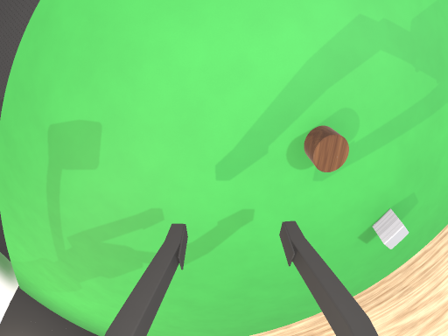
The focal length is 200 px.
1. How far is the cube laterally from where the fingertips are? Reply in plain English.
With respect to the gripper tips, the lateral displacement of the cube is 0.194 m right.
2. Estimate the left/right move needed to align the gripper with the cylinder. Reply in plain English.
Relative to the jaws, the side-to-side position of the cylinder is 0.065 m right.
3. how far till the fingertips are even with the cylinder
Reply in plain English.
The remaining forward travel before the fingers are even with the cylinder is 0.013 m.
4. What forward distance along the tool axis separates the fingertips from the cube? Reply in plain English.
To be level with the cube, the gripper must still advance 0.011 m.
